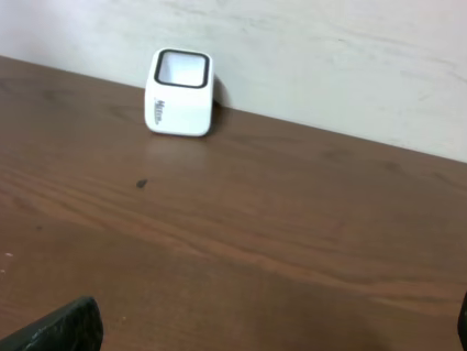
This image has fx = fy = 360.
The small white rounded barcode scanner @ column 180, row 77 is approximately 0.086 metres in width.
